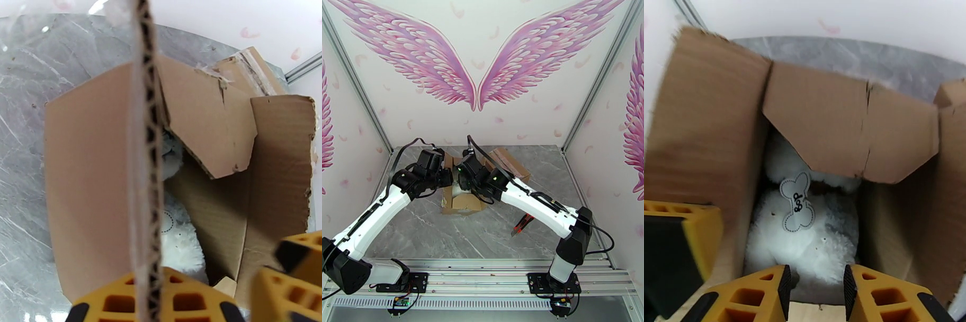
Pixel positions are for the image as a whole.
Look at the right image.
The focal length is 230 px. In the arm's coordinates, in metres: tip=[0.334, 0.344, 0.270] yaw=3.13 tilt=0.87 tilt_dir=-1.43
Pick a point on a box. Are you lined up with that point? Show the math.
Box: at (926, 223)
Going straight down, the gripper lands at: (837, 260)
Offset right in the picture ≈ 0.068 m
Offset up in the picture ≈ 0.023 m
Picture right, in the arm's axes = (cos(yaw), sin(yaw)) = (cos(3.13), sin(3.13)) = (-1.000, 0.012)
Picture up, in the arm's axes = (-sin(yaw), cos(yaw)) = (-0.012, -1.000)
Move = offset right × picture right + offset up × picture up = 0.068 × (-1.000, 0.012) + 0.023 × (-0.012, -1.000) = (-0.068, -0.022) m
Target = tip + move = (0.334, 0.344) + (-0.068, -0.022) = (0.266, 0.322) m
Distance to move = √((-0.068)² + (-0.022)²) = 0.071 m
Lined up (within 0.02 m)? 0.071 ≥ 0.02, so no
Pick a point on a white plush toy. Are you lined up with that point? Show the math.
White plush toy: at (809, 249)
Going straight down, the gripper lands at: (837, 260)
Offset right in the picture ≈ -0.022 m
Offset up in the picture ≈ 0.010 m
Picture right, in the arm's axes = (cos(yaw), sin(yaw)) = (cos(3.13), sin(3.13)) = (-1.000, 0.012)
Picture up, in the arm's axes = (-sin(yaw), cos(yaw)) = (-0.012, -1.000)
Move = offset right × picture right + offset up × picture up = -0.022 × (-1.000, 0.012) + 0.010 × (-0.012, -1.000) = (0.022, -0.010) m
Target = tip + move = (0.334, 0.344) + (0.022, -0.010) = (0.356, 0.334) m
Distance to move = √(0.022² + (-0.010)²) = 0.024 m
Lined up (within 0.02 m)? 0.024 ≥ 0.02, so no
